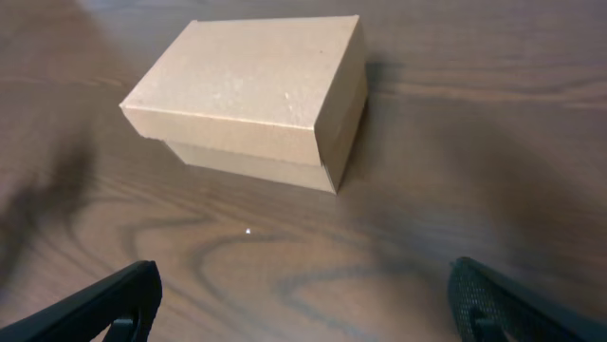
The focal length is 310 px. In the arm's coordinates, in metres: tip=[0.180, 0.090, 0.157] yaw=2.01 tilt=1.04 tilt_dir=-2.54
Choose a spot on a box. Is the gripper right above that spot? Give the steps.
Box: at (249, 95)
Spot straight below the gripper: (361, 337)
Gap right in the picture ≈ -0.059 m
Gap up in the picture ≈ 0.162 m
Picture right, in the arm's axes = (cos(yaw), sin(yaw)) = (cos(2.01), sin(2.01)) = (-0.425, 0.905)
Picture up, in the arm's axes = (-sin(yaw), cos(yaw)) = (-0.905, -0.425)
Move = gap right × picture right + gap up × picture up = -0.059 × (-0.425, 0.905) + 0.162 × (-0.905, -0.425) = (-0.122, -0.122) m
Target = tip + move = (0.180, 0.090) + (-0.122, -0.122) = (0.058, -0.032) m
Distance to move = √((-0.122)² + (-0.122)²) = 0.173 m
Lined up (within 0.02 m)? 0.173 ≥ 0.02, so no
